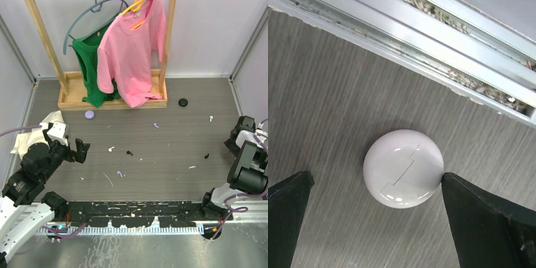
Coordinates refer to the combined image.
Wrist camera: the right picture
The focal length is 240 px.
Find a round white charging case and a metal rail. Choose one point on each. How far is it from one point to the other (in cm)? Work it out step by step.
Round white charging case: at (404, 168), depth: about 14.3 cm
Metal rail: at (431, 42), depth: about 15.2 cm
Difference across the image: about 8.1 cm
Depth difference = 15.2 - 14.3 = 0.9 cm
Total distance = sqrt(difference across the image^2 + depth difference^2) = sqrt(8.1^2 + 0.9^2) = 8.1 cm
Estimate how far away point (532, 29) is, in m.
0.182
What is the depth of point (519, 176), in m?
0.175
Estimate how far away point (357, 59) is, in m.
0.136
